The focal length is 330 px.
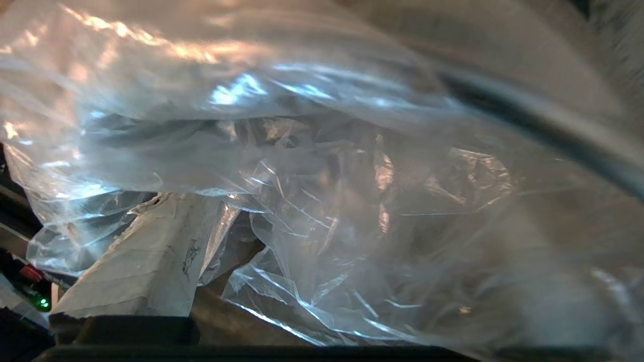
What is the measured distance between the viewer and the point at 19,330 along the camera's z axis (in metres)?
0.434
